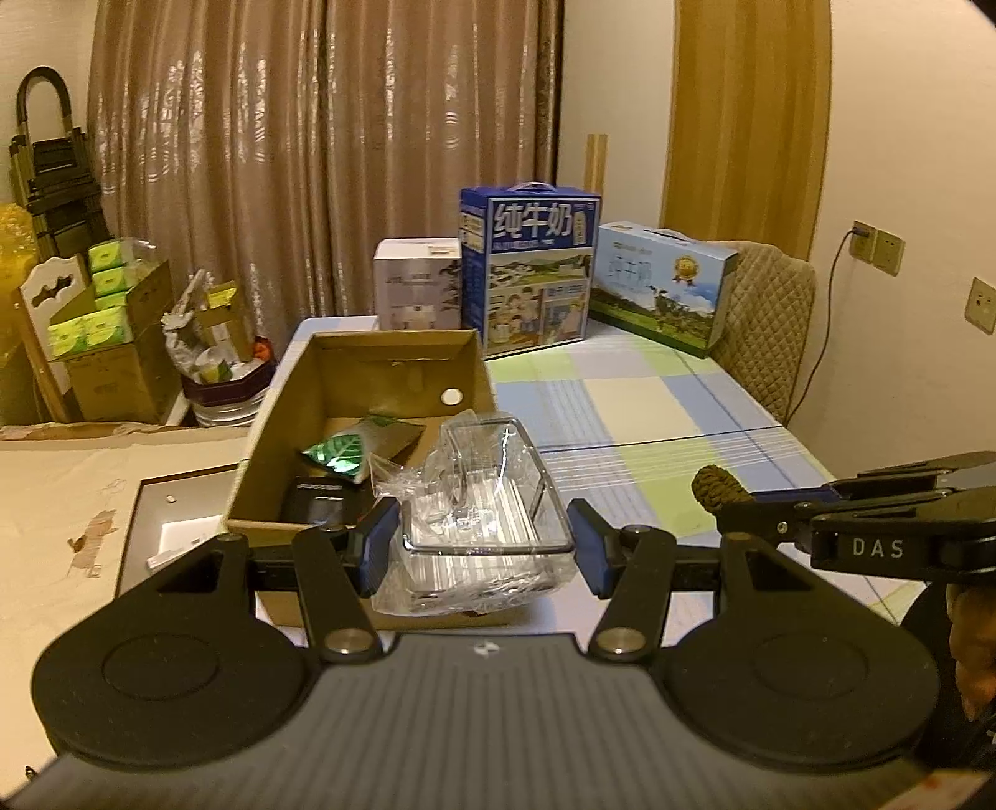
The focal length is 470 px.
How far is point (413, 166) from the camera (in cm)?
155.6
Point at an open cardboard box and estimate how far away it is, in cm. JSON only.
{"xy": [349, 399], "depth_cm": 61.4}
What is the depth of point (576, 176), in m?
1.390
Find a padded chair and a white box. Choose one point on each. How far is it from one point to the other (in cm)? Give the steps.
Padded chair: at (765, 324), depth ~ 102.3 cm
White box: at (417, 287), depth ~ 71.2 cm
Difference across the image ~ 82.4 cm
Depth difference = 102.3 - 71.2 = 31.1 cm
Straight-line distance = sqrt(difference across the image**2 + depth difference**2) = sqrt(82.4**2 + 31.1**2) = 88.1 cm
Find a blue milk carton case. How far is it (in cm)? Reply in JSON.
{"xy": [530, 267], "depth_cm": 74.2}
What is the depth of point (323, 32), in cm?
118.4
